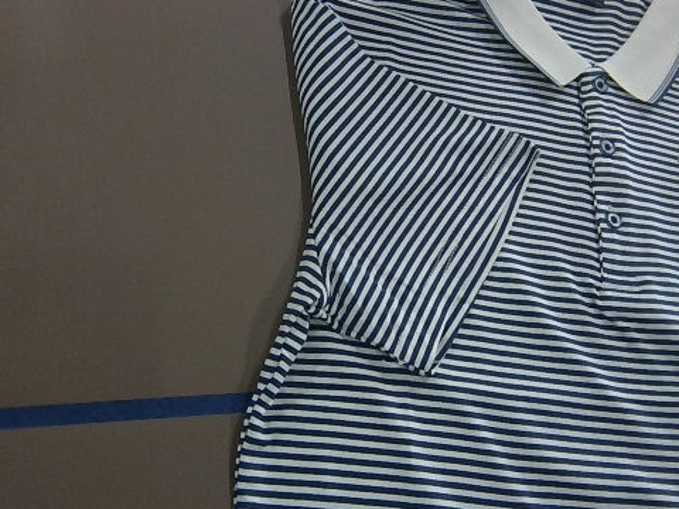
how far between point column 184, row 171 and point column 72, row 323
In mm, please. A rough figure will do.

100 millimetres or so.

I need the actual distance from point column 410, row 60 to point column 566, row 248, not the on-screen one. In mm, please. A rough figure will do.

Straight line: 155 millimetres.

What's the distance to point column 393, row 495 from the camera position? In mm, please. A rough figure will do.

Depth: 330 millimetres.

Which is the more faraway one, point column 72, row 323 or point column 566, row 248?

It would be point column 566, row 248.

